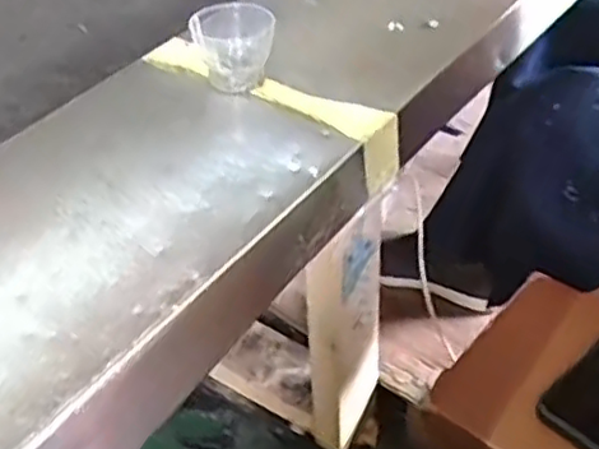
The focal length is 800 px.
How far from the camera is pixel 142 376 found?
434 mm

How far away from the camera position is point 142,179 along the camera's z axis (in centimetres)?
53.7

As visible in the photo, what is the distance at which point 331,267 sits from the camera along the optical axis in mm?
873

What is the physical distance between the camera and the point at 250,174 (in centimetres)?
54.0

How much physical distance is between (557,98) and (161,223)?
17.61 inches

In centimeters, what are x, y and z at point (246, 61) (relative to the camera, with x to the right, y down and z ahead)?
(-4.1, -12.7, 62.2)

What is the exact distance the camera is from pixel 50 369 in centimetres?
43.0

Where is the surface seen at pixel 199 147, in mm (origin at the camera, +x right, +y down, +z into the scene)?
(-71, -55, 564)

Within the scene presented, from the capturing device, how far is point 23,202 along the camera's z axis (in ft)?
1.728

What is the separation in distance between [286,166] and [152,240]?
10.7 centimetres

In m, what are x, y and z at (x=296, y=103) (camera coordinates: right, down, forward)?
(-0.002, -0.090, 0.597)

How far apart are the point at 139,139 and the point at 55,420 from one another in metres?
0.232

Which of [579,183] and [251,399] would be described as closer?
[579,183]

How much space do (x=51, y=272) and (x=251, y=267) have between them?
121 mm

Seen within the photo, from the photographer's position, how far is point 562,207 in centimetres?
80.7

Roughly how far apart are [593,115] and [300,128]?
33.2 centimetres

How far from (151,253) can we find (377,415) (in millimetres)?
772

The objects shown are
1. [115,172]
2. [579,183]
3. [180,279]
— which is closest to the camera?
[180,279]

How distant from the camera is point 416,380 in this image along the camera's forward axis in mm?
1105

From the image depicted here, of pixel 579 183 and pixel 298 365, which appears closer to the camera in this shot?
pixel 579 183

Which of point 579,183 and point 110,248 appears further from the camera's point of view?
point 579,183

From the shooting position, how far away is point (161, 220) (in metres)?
0.509

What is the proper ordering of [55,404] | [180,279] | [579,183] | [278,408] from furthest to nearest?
[278,408], [579,183], [180,279], [55,404]
